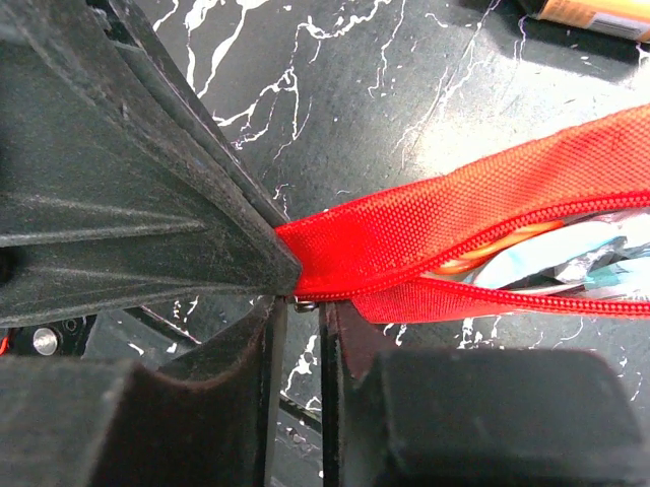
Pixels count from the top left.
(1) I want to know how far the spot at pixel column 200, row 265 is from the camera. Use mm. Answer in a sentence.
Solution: The spot at pixel column 200, row 265 has a depth from the camera of 104 mm.
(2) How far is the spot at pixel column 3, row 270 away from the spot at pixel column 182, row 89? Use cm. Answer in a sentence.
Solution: As the crow flies, the spot at pixel column 3, row 270 to the spot at pixel column 182, row 89 is 5.9 cm.
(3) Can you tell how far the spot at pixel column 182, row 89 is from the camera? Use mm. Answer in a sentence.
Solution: From the viewpoint of this photo, the spot at pixel column 182, row 89 is 92 mm away.
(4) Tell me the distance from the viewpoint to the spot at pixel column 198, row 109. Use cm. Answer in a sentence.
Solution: Along the camera's viewing axis, the spot at pixel column 198, row 109 is 9.5 cm out.
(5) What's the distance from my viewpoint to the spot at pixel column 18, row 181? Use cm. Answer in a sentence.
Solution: In this image, the depth of the spot at pixel column 18, row 181 is roughly 7.9 cm.
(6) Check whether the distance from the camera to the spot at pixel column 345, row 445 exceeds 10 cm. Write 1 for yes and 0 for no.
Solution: 0
